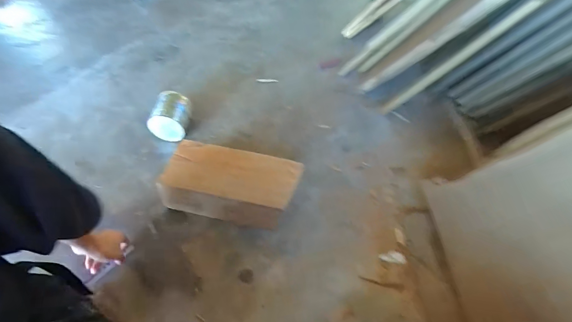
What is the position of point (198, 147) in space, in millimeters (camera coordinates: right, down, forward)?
(-223, -35, 761)

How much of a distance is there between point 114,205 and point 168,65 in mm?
614

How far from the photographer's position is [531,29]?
0.80 metres

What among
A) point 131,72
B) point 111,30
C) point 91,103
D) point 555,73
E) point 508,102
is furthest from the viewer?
point 111,30

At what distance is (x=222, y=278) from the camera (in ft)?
2.23

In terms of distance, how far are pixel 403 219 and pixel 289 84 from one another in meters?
0.67

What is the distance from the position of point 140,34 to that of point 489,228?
139.7 centimetres

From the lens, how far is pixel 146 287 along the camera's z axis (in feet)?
2.13

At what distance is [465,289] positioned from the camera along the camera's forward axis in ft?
1.95

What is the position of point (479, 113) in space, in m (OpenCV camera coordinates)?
(0.589, -0.147, 0.966)

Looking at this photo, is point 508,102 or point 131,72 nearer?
point 508,102

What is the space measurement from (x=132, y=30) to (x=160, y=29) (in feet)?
0.39

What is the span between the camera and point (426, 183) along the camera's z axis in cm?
76.2

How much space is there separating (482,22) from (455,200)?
1.438 feet

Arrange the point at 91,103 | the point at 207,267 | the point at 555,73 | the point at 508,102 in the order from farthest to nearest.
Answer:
the point at 91,103, the point at 508,102, the point at 555,73, the point at 207,267

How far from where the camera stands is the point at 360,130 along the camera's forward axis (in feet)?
3.21

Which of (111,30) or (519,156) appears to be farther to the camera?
(111,30)

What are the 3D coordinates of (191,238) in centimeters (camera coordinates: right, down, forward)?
(-22.7, 18.4, 72.3)

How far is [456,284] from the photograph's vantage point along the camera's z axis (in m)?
0.61

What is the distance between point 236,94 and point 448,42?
0.66 meters

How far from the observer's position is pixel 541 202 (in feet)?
1.76

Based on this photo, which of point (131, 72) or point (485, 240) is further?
point (131, 72)

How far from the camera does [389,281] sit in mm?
691
